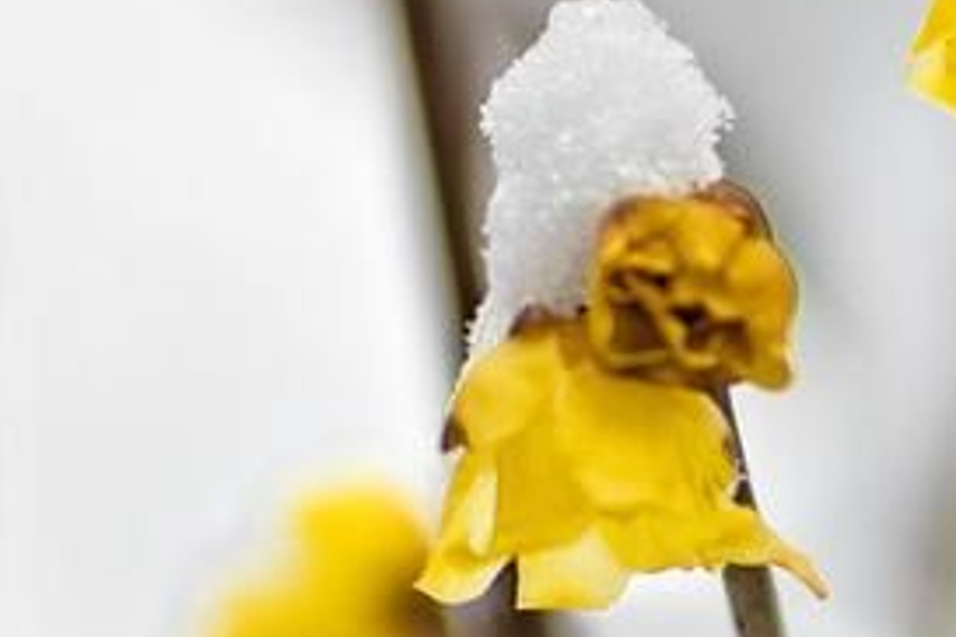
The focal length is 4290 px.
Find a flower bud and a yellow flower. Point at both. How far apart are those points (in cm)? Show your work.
Flower bud: at (691, 292), depth ≈ 27.3 cm
Yellow flower: at (586, 481), depth ≈ 27.6 cm
Offset in the image plane ≈ 1.4 cm
Depth offset = 27.6 − 27.3 = 0.3 cm
Total distance = √(offset in the image plane² + depth offset²) = √(1.4² + 0.3²) = 1.4 cm
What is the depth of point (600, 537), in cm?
27.7
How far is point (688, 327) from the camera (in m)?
0.28
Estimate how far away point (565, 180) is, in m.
0.28
